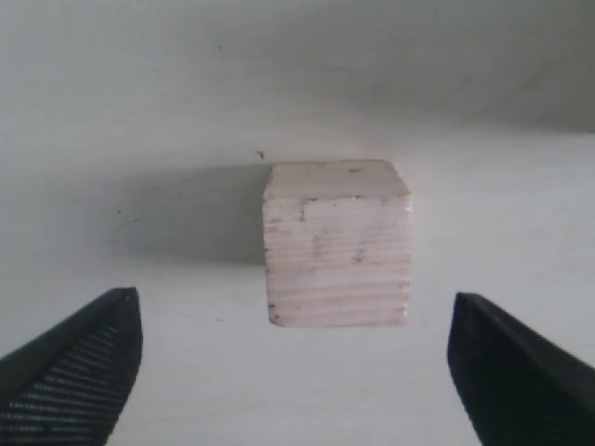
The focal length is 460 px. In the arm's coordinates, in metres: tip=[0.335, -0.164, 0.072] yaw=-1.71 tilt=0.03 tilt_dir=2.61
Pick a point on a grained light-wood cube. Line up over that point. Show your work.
Grained light-wood cube: at (337, 216)
Spot straight below the gripper: (302, 255)
Gap right in the picture ~ 0.011 m
Gap up in the picture ~ 0.014 m
Picture right, in the arm's axes = (cos(yaw), sin(yaw)) = (cos(-1.71), sin(-1.71)) = (-0.139, -0.990)
Picture up, in the arm's axes = (-sin(yaw), cos(yaw)) = (0.990, -0.139)
Move = gap right * picture right + gap up * picture up = 0.011 * (-0.139, -0.990) + 0.014 * (0.990, -0.139) = (0.012, -0.013) m
Target = tip + move = (0.335, -0.164) + (0.012, -0.013) = (0.347, -0.177) m
Distance to move = sqrt(0.012**2 + (-0.013)**2) = 0.018 m
Lined up already (within 0.02 m)? 0.018 < 0.02, so yes
